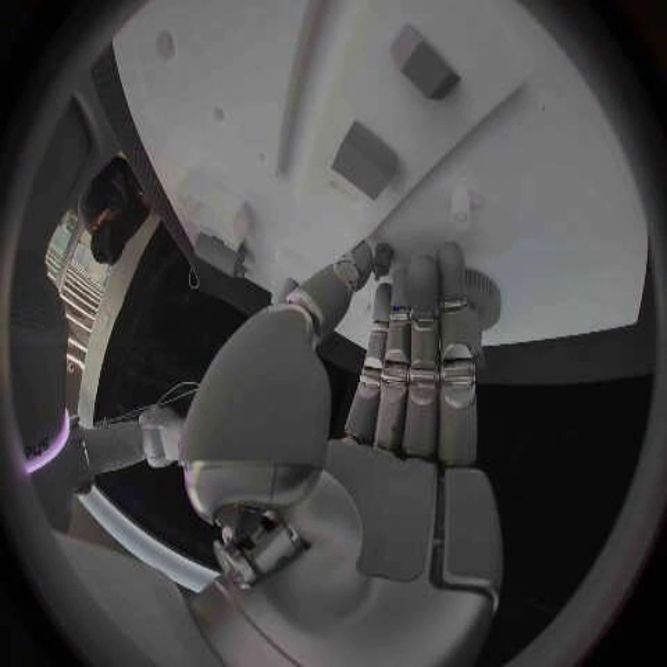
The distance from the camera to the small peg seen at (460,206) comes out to 6.7 centimetres.
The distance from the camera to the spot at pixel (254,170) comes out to 10.1 centimetres.
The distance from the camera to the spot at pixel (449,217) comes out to 8.4 centimetres.
